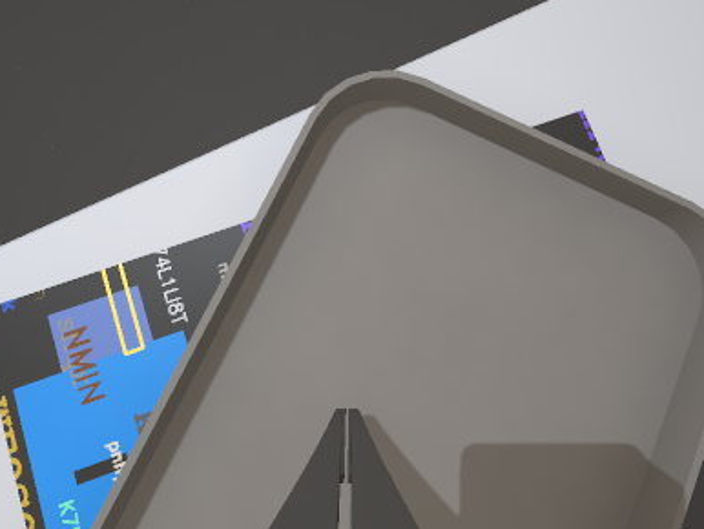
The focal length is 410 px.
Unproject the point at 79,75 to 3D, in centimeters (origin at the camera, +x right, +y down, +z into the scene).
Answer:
(-66.0, -45.8, 97.3)

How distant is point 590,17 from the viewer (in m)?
0.22

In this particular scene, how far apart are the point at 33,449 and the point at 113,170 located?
3.003ft

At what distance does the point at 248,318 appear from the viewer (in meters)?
0.20

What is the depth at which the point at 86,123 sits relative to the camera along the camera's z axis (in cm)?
96.2

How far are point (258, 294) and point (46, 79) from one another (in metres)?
1.13

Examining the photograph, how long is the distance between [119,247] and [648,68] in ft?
0.99

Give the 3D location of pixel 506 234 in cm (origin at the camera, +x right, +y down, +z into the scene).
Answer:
(7.9, -1.6, 20.6)

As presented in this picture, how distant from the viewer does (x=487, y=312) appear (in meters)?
0.20

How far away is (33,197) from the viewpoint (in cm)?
94.4

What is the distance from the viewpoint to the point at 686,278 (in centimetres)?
20.5

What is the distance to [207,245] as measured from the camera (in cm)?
20.5

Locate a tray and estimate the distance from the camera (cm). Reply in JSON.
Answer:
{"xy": [458, 351], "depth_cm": 20.0}

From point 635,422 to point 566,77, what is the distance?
0.18 m

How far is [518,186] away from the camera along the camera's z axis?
0.21m
